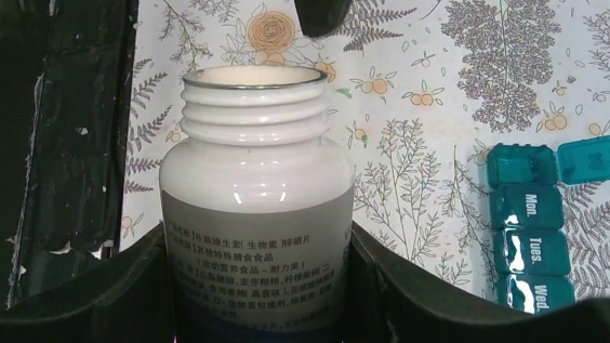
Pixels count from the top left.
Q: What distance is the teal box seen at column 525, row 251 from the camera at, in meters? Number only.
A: 0.262
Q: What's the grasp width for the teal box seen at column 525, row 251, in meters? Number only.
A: 0.027
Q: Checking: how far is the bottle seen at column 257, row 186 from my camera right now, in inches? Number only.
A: 3.6
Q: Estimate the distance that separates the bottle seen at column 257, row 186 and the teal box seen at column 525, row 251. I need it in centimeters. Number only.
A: 24.2
